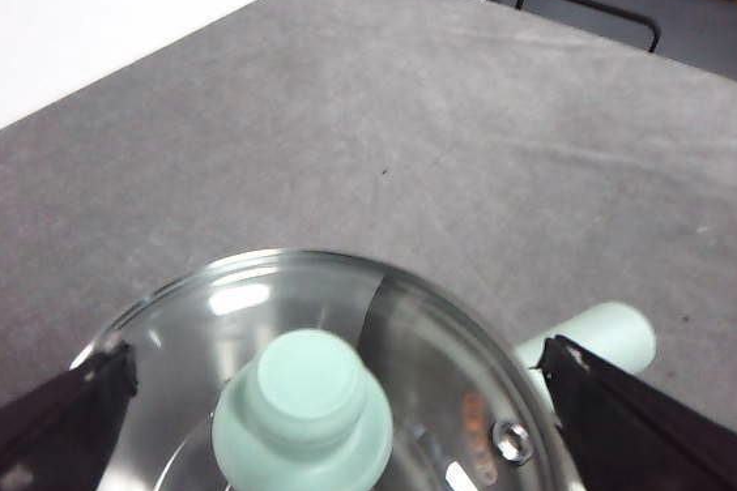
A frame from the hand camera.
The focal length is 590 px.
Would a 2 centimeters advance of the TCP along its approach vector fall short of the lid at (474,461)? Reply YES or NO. YES
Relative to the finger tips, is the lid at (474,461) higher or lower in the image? lower
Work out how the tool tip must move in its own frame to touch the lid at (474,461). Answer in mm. 40 right, 65 down, 40 forward
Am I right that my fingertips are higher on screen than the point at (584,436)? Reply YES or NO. YES
